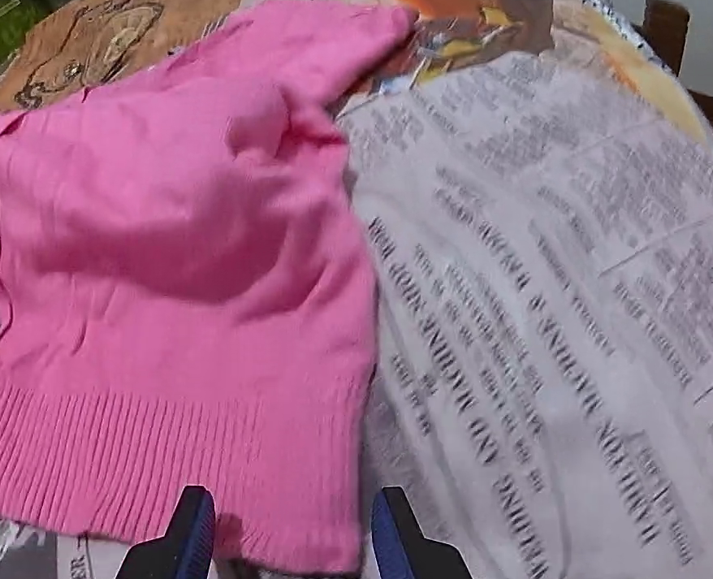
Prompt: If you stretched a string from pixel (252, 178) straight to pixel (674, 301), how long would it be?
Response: 0.137 m.

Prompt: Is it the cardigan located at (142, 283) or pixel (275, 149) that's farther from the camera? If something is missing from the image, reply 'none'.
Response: Pixel (275, 149).

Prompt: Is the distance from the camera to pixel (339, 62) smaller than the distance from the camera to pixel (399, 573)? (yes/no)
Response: No.

